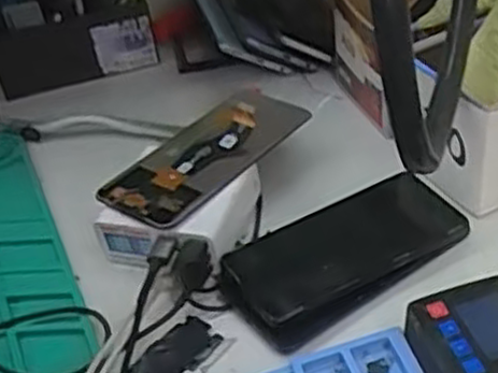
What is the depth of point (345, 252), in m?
0.531
